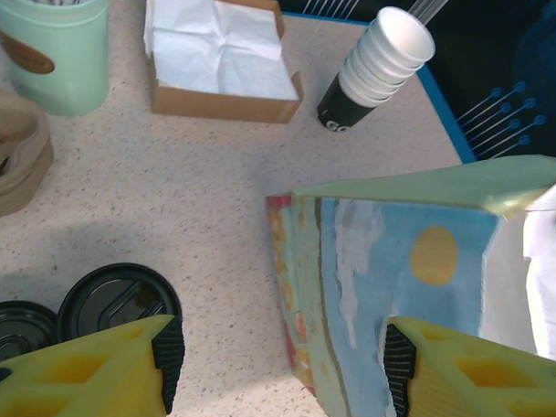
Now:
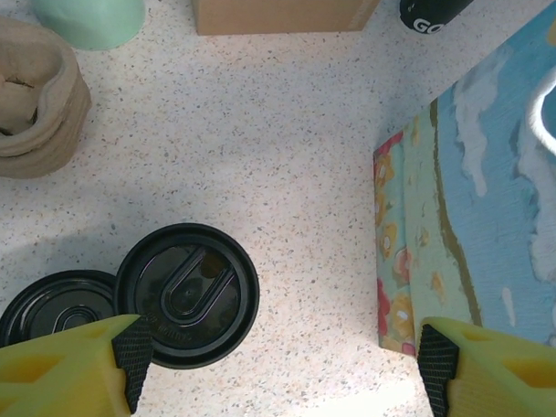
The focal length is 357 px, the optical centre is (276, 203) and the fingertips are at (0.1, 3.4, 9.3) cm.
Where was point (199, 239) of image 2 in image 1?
[137, 275]
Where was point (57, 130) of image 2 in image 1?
[24, 180]
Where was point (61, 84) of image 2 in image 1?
[34, 144]
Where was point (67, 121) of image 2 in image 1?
[33, 173]
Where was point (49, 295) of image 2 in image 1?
out of view
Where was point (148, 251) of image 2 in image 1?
[93, 282]
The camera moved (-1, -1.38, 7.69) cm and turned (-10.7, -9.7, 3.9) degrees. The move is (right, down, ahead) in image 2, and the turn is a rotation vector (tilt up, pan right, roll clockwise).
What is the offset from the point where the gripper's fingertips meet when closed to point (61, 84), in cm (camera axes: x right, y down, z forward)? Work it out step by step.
Same point in image 1: (34, 144)
Lens distortion: small
Corrected for the turn = (34, 144) rotated by (10.7, 9.7, -3.9) degrees = (101, 96)
Disparity in x = 101 - 61 = 40 px
Pixels from centre = 101 - 276 = -175 px
Depth = (focal length × move right - pixels from centre × move ahead) / disparity = (357 × (-1) - (-175) × 7.69) / 40 = (-357 - (-1345.75)) / 40 = 988.75 / 40 = 24.7 cm
Right of the camera ≈ -15.1 cm
Down from the camera ≈ -8.4 cm
From the fingertips = (right, down, depth) - fingertips = (-15.1, -8.4, 24.7) - (0.1, 3.4, 9.3) = (-15.2, -11.8, 15.4) cm
Between the fingers? no
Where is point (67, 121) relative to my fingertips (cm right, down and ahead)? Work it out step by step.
Same point in image 1: (33, 173)
Lens distortion: small
Corrected for the turn = (33, 173) rotated by (10.7, 9.7, -3.9) degrees = (104, 124)
Disparity in x = 104 - 67 = 37 px
Pixels from centre = 104 - 276 = -172 px
Depth = (focal length × move right - pixels from centre × move ahead) / disparity = (357 × (-1) - (-172) × 7.69) / 37 = (-357 - (-1322.68)) / 37 = 965.68 / 37 = 26.1 cm
Right of the camera ≈ -15.6 cm
Down from the camera ≈ -6.1 cm
From the fingertips = (right, down, depth) - fingertips = (-15.6, -6.1, 26.1) - (0.1, 3.4, 9.3) = (-15.7, -9.5, 16.8) cm
Between the fingers? no
